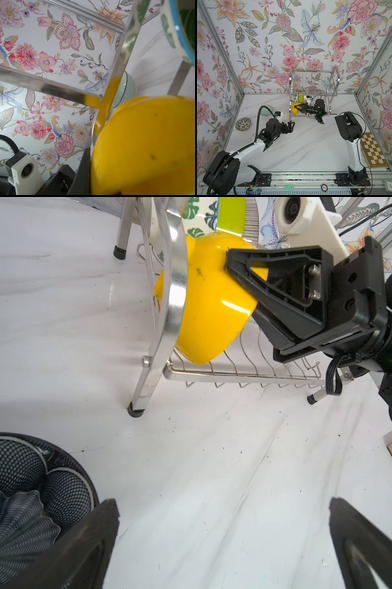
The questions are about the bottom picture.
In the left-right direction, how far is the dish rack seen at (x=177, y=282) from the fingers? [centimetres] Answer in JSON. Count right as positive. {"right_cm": -2.9}
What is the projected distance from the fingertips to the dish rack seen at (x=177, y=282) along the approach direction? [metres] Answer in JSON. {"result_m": 0.096}
